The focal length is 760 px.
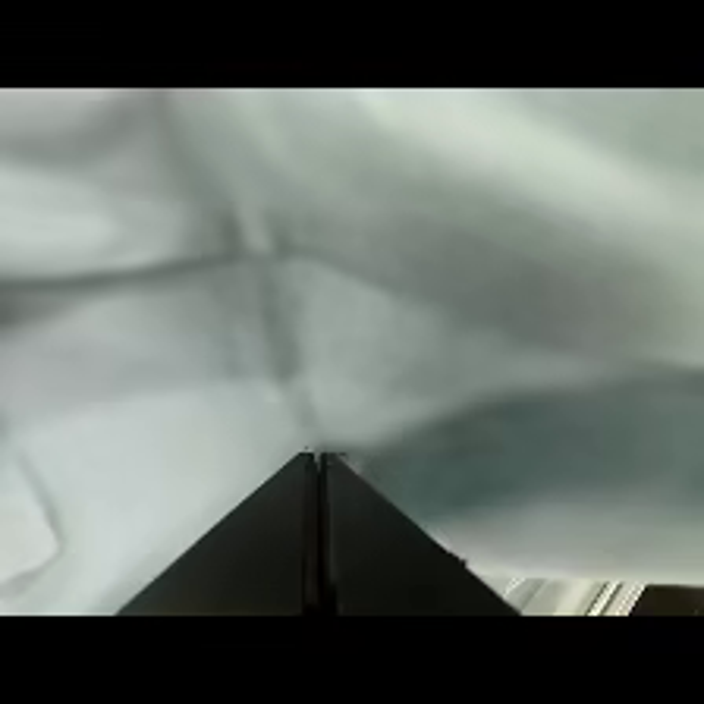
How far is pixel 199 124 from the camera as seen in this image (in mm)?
203

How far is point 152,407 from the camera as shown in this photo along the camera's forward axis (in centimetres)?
20.9

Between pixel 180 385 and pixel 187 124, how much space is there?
0.234 ft

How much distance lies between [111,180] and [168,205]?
17 mm

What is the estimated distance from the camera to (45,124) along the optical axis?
175mm

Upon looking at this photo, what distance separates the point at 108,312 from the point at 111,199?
0.094 ft

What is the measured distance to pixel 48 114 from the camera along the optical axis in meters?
0.17

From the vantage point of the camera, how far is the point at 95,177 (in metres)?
0.19

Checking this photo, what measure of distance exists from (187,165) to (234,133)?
0.02 meters

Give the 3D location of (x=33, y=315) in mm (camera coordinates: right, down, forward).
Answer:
(-71, -12, 183)

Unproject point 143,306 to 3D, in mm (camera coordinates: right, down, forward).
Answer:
(-49, -15, 202)

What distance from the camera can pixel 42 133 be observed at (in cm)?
17.5

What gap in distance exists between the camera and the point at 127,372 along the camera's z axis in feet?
0.66

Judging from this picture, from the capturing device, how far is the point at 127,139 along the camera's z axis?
190 millimetres

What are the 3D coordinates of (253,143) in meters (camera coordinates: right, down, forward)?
(-0.022, -0.063, 0.216)

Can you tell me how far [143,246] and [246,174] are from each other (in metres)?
0.04

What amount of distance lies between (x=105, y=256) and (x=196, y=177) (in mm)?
34

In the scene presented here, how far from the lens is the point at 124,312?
0.20 m
